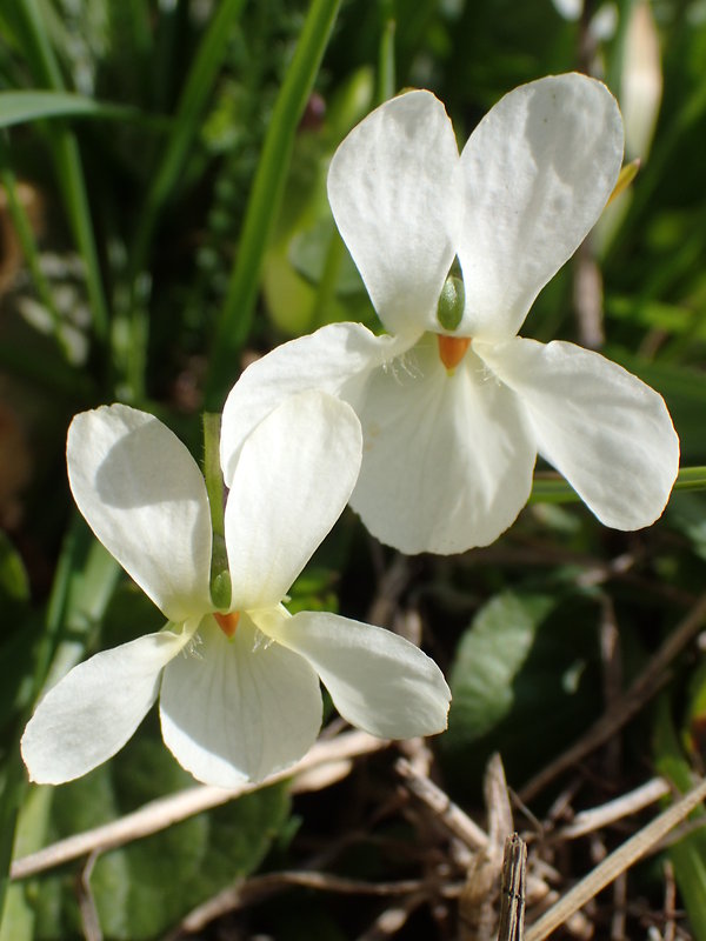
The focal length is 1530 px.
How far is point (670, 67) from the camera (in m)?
0.107
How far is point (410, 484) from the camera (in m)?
0.067
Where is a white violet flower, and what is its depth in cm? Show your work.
Location: (465, 335)
Opposite edges: (433, 95), (483, 544)
Size in pixels = sqrt((483 - 433)^2 + (544 - 95)^2) = 452 px
Physical size: about 1.9 cm
Distance from the camera = focal length * physical size / size in pixels = 1530 * 1.9 / 452 = 6.4 cm
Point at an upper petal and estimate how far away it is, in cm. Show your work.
Location: (533, 194)
Opposite edges: (477, 335), (578, 74)
Size in pixels = sqrt((578 - 477)^2 + (335 - 74)^2) = 280 px
Physical size: about 1.1 cm
Distance from the camera = focal length * physical size / size in pixels = 1530 * 1.1 / 280 = 6.0 cm
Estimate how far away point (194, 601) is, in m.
0.064
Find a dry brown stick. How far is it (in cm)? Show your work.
Location: (187, 806)
Opposite edges: (11, 873), (381, 739)
Size in pixels = sqrt((381 - 11)^2 + (873 - 739)^2) = 394 px
Physical size: about 1.9 cm
Distance from the camera = focal length * physical size / size in pixels = 1530 * 1.9 / 394 = 7.4 cm
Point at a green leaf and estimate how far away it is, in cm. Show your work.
Location: (521, 683)
Opposite edges: (467, 785), (568, 596)
Size in pixels = sqrt((568 - 467)^2 + (785 - 596)^2) = 214 px
Physical size: about 1.1 cm
Distance from the camera = focal length * physical size / size in pixels = 1530 * 1.1 / 214 = 7.9 cm
